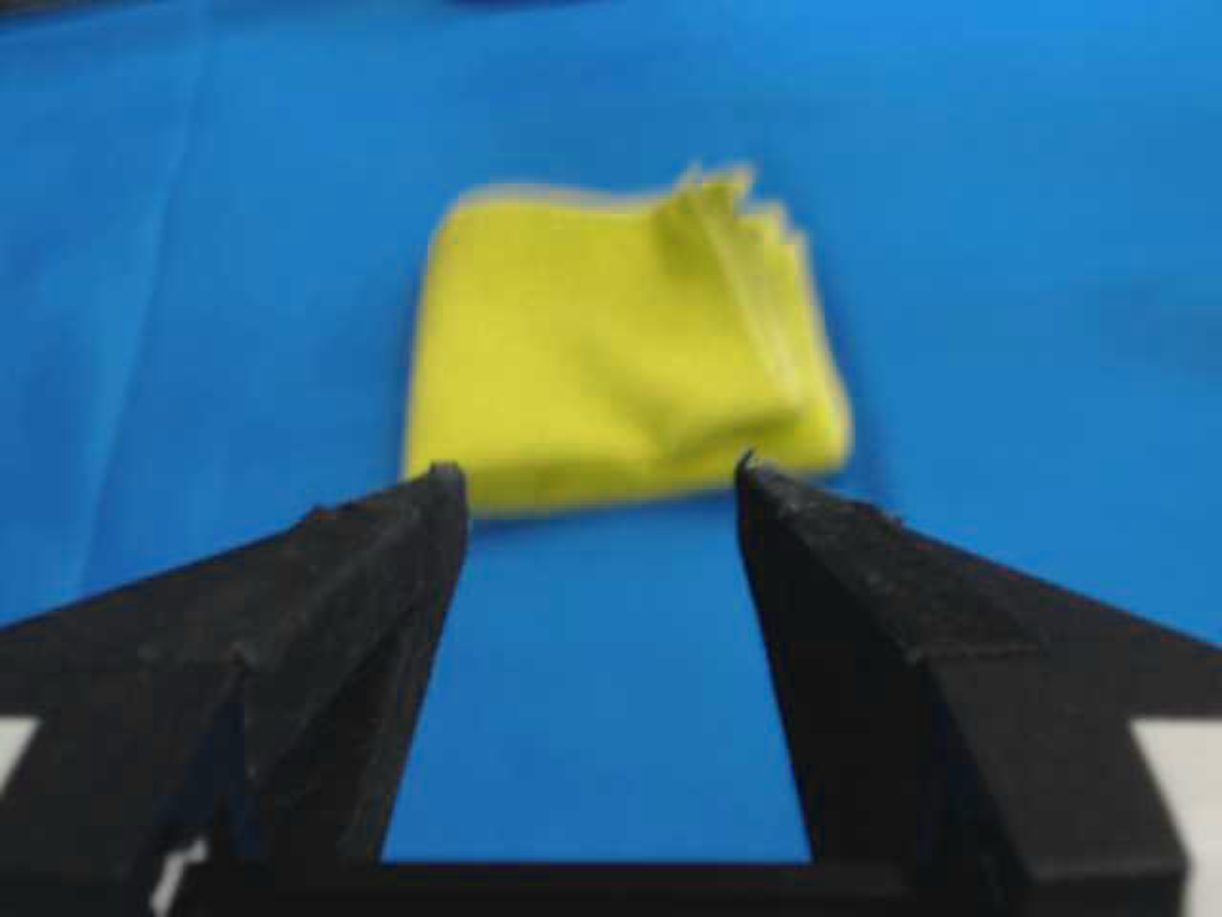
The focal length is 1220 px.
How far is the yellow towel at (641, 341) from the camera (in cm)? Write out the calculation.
Actual size ≈ 15.2 cm
Edges: (412, 360), (823, 327)
Size in pixels = √((823 − 412)² + (360 − 327)²) = 412 px
Depth = focal length × actual size ÷ size in pixels = 1220 × 15.2 ÷ 412 = 45.0 cm
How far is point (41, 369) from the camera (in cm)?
49.1
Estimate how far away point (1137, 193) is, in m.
0.483
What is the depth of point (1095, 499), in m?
0.394
